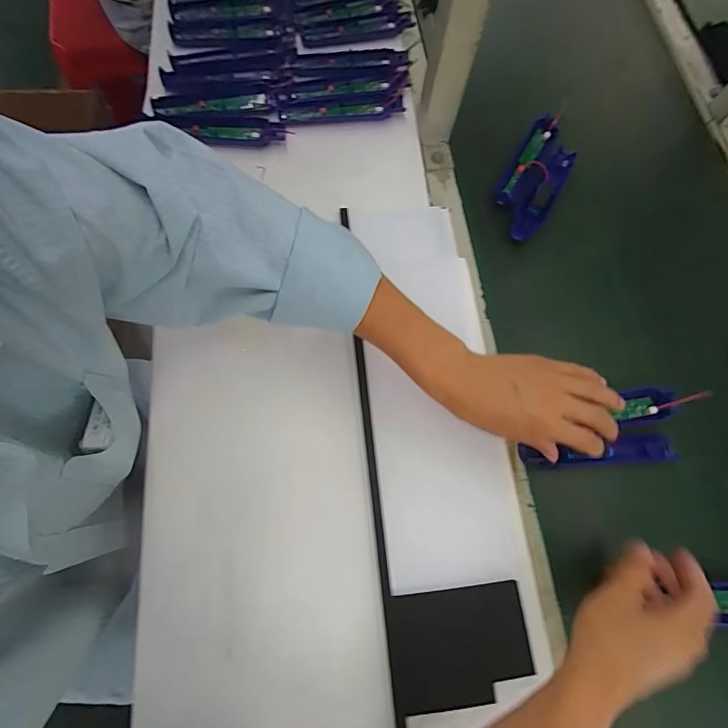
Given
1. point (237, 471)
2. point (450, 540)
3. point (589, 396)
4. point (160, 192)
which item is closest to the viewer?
point (160, 192)

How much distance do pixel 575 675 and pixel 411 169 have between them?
53.5 cm

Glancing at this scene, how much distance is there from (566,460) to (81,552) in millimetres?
460

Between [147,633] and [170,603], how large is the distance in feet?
0.09

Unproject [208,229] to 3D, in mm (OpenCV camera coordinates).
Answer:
(-108, -93, 275)

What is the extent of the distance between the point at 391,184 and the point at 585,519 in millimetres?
468

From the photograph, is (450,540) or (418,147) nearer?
(450,540)

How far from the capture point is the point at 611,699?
262mm

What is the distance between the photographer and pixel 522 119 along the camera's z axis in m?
0.63

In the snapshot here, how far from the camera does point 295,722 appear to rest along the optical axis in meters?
0.32

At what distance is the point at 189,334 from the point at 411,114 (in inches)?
16.50

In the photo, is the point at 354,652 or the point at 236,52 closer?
the point at 354,652

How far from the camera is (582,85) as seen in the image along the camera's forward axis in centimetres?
59.3

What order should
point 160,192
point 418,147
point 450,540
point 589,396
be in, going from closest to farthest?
point 160,192, point 589,396, point 450,540, point 418,147

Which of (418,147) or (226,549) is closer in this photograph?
(226,549)

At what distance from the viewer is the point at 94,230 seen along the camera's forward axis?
9.14 inches

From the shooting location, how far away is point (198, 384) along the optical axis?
0.45 meters

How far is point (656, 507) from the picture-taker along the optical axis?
0.44 meters

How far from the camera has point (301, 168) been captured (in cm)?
51.2

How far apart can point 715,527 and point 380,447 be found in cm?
36.2

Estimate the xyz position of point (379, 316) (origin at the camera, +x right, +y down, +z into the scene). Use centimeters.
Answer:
(1.3, -3.9, 32.6)

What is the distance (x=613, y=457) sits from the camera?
0.42 meters

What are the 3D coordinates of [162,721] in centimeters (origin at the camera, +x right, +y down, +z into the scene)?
(-16.1, 28.7, 31.9)
